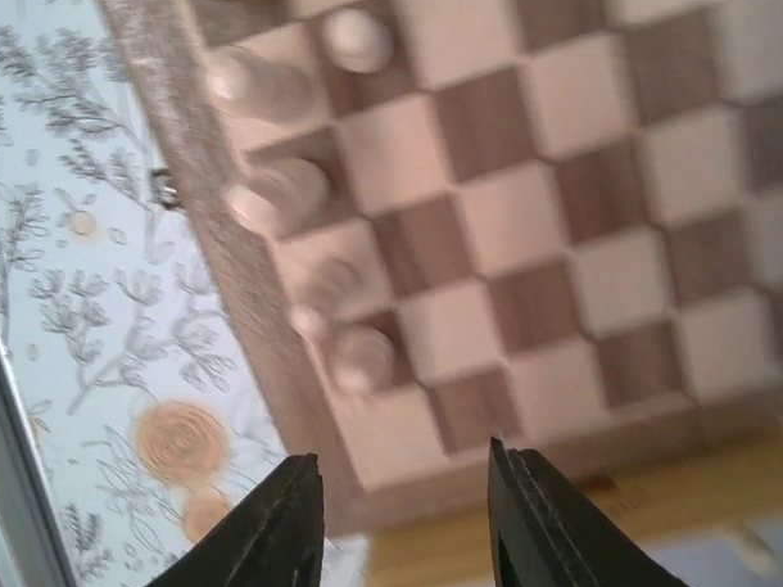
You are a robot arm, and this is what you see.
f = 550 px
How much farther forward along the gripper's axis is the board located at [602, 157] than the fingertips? Around 10.2 cm to go.
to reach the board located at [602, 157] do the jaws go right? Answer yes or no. Yes
